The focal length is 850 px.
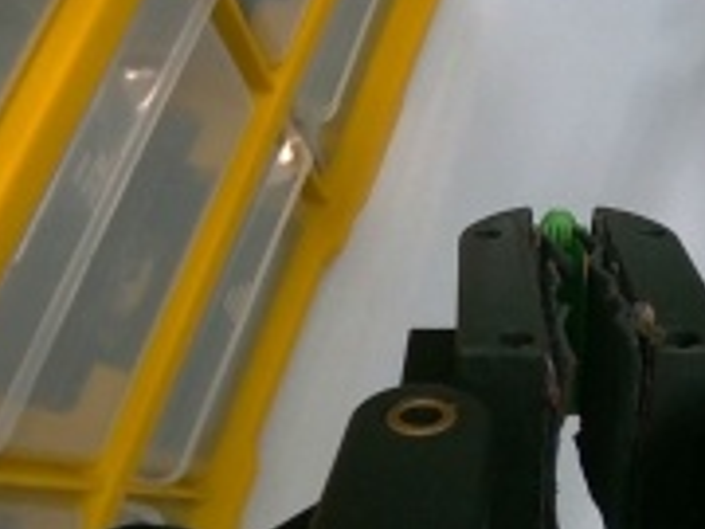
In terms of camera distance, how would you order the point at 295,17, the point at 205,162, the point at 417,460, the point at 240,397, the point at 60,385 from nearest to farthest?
the point at 417,460 < the point at 60,385 < the point at 205,162 < the point at 295,17 < the point at 240,397

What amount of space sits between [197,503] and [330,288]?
0.10 m

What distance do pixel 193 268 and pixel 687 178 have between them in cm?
22.5

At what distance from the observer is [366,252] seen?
14.52 inches

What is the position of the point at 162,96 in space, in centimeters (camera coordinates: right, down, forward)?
(-3.9, -3.5, 18.5)

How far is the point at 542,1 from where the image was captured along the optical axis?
393 mm

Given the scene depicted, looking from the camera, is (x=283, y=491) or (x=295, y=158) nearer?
(x=295, y=158)

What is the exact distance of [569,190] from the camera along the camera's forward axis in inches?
14.39

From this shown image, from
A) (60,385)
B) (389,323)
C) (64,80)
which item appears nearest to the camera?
(64,80)

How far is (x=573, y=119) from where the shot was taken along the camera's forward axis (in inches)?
14.74

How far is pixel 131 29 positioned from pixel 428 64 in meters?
0.23

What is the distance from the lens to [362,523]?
0.06 m

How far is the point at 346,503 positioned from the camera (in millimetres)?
63

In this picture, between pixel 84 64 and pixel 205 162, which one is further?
pixel 205 162

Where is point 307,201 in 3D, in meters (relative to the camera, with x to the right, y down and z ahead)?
(-0.017, -0.025, 0.345)

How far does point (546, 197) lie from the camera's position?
1.201ft

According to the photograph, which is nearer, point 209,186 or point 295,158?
point 209,186

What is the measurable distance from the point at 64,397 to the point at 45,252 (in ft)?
0.17

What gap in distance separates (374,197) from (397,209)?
1.2cm

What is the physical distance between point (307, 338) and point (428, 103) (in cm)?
11.9

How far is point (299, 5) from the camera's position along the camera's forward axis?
0.26m

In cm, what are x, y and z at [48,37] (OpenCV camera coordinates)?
(-5.4, -4.1, 16.3)

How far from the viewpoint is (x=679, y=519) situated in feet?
0.26
